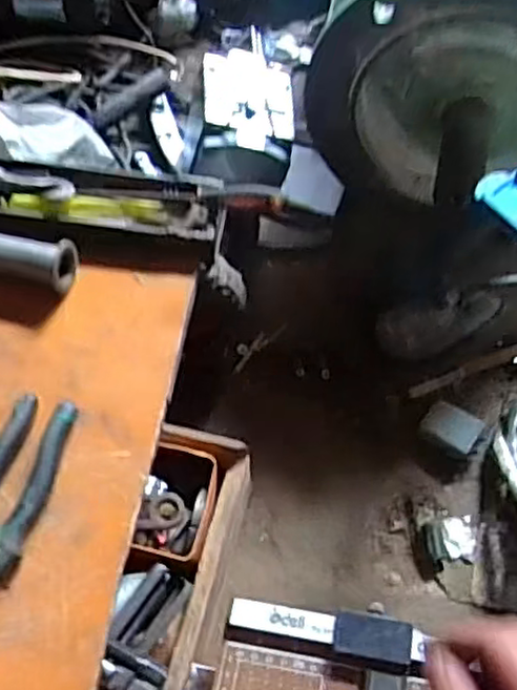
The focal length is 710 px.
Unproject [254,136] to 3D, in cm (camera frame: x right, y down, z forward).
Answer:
(-0.3, -20.6, 71.3)

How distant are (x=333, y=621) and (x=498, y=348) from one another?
15.04 inches

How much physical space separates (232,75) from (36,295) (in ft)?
1.029

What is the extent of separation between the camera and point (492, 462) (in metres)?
0.684

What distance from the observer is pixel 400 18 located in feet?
1.958

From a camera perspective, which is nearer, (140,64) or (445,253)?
(445,253)

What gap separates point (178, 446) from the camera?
0.605 metres

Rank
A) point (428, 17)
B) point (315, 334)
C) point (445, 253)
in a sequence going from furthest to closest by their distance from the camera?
1. point (315, 334)
2. point (445, 253)
3. point (428, 17)

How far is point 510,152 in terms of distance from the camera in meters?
0.665

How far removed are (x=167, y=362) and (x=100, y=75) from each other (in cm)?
46.8

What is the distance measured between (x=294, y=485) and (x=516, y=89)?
41.4 centimetres

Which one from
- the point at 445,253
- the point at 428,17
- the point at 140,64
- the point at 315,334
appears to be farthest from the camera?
the point at 140,64

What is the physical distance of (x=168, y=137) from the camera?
2.743ft

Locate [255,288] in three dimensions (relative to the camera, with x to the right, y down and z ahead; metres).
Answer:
(-0.002, -0.061, 0.773)

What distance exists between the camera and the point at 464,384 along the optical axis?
28.57 inches

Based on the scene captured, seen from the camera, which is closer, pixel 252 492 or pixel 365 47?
pixel 365 47

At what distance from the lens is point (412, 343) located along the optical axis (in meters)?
0.699

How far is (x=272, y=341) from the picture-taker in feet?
2.482

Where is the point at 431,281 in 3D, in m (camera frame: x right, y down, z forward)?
(0.164, -0.060, 0.668)

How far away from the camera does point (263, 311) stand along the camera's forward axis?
76.5cm

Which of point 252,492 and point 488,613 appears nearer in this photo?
point 488,613

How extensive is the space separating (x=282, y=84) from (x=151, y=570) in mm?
491

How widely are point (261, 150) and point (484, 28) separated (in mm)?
235
